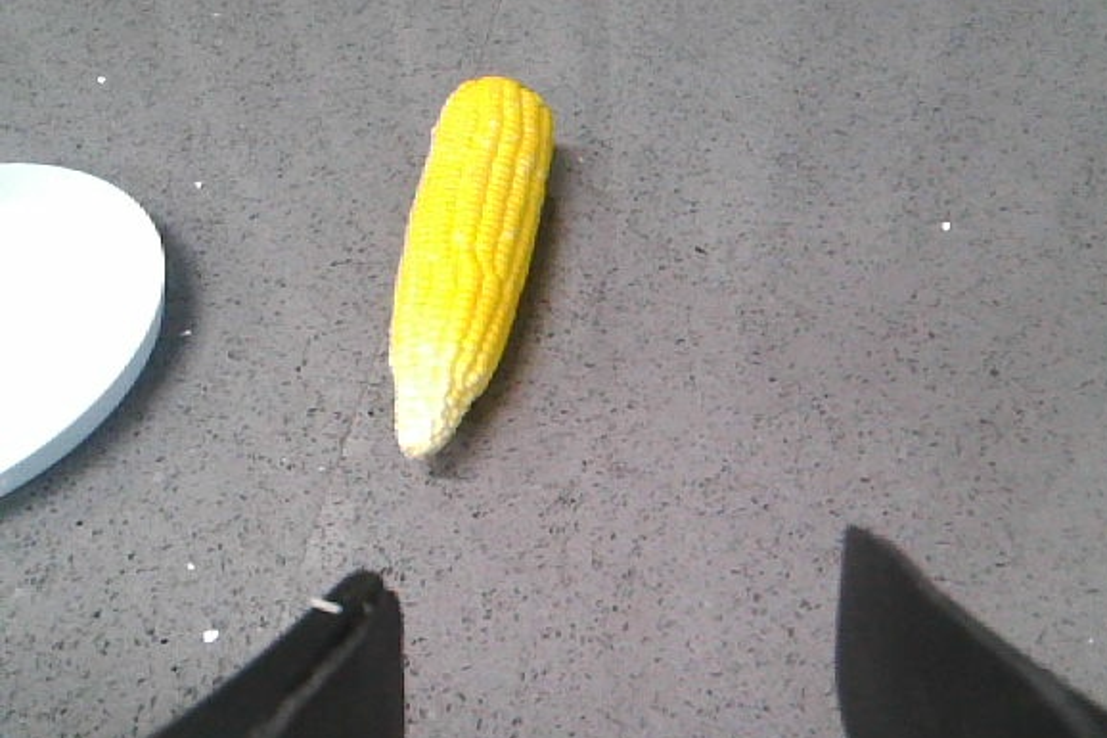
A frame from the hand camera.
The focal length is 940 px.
Q: If you faced the camera, which of your ears, right or left, would be nearer to the plate seen at [83, 263]?
A: right
Q: Suppose you stand behind the camera facing the same way. Which shoulder, left or right, is the plate seen at [83, 263] farther from?
A: right
